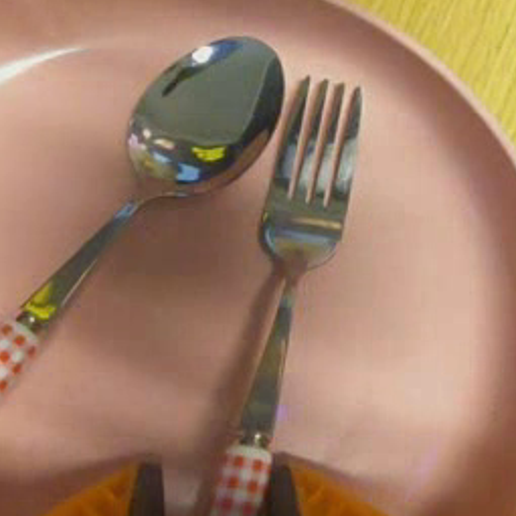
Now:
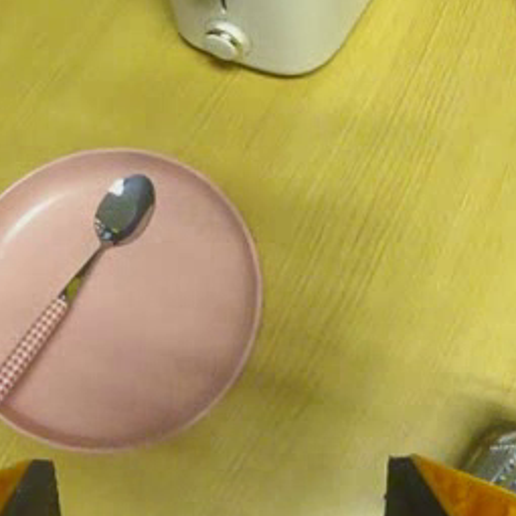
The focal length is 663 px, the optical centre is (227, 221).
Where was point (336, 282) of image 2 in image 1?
out of view
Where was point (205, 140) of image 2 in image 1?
out of view
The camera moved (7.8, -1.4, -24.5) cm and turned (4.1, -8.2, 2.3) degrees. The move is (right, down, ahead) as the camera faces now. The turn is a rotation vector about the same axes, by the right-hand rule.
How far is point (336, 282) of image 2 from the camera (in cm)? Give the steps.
In image 1: out of view, so can't triangulate
Depth ≈ 39.2 cm
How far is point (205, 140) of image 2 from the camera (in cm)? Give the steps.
In image 1: out of view, so can't triangulate
Depth ≈ 45.0 cm
